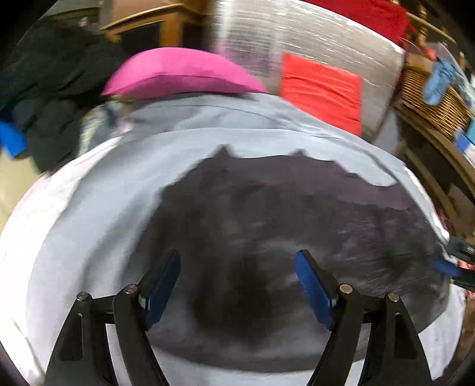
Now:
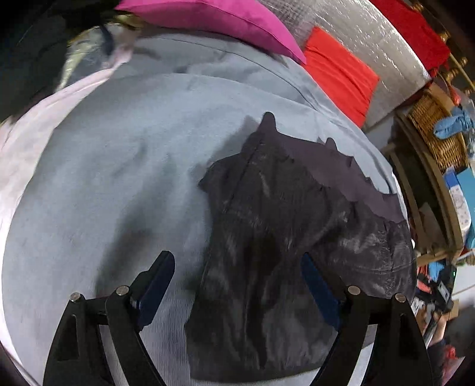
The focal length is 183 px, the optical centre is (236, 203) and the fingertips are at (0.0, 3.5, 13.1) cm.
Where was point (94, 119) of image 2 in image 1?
[107, 174]
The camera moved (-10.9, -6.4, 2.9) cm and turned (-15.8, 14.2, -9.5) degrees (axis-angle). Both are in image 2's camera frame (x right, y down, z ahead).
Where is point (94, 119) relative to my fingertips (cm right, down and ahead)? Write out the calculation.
In image 1: (107, 174)
Lens distortion: too large to triangulate
Depth by eye ≈ 14.6 cm
Right of the camera ≈ -16.5 cm
Down from the camera ≈ -9.7 cm
Offset = (right, down, depth) − fingertips = (-16.5, -9.7, 14.6) − (0.0, 3.5, 13.1) = (-16.5, -13.2, 1.5) cm
Between the fingers? no
